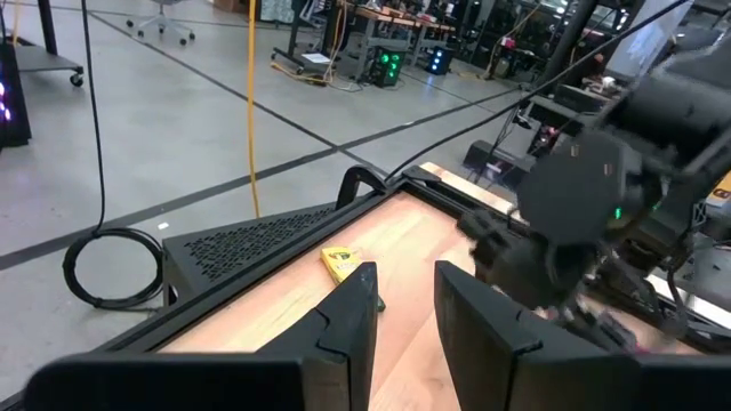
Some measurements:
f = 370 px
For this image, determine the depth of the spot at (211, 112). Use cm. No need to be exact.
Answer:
Around 281cm.
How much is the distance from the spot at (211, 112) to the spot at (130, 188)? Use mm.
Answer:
Around 1195mm.
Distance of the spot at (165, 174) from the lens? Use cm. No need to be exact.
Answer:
Around 198cm.
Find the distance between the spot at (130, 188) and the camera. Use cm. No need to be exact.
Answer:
Around 180cm.
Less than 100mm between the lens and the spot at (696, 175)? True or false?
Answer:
False.
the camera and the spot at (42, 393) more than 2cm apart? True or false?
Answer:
True.
